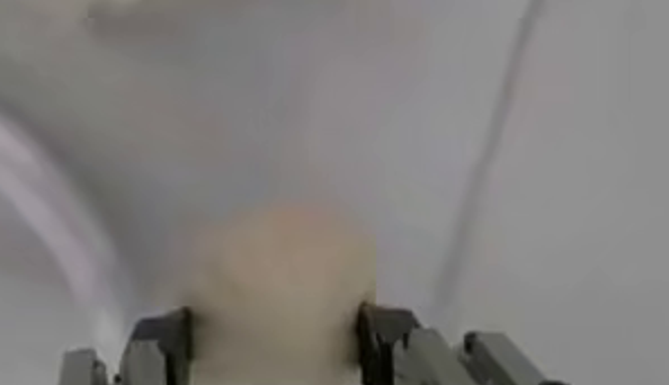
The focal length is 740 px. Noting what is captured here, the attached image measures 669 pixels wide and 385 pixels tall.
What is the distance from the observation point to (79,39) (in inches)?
15.60

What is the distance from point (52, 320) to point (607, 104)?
1.393 feet

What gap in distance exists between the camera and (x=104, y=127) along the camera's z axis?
405mm

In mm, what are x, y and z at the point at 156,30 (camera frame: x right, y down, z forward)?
(-104, -95, 421)

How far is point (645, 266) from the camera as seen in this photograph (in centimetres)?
60.1

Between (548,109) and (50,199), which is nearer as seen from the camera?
(50,199)

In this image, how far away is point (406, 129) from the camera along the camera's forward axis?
52.4 centimetres

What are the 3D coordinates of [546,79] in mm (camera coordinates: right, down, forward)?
(149, -81, 552)

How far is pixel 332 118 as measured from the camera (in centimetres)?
48.9

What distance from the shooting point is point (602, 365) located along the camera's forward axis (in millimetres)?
580

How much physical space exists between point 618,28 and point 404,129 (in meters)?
0.19

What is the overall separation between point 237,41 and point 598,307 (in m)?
0.33

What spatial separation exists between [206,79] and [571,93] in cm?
27.7

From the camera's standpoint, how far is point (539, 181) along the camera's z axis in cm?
55.0

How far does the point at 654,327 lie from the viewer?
608mm

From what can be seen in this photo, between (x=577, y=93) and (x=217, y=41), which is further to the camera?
(x=577, y=93)
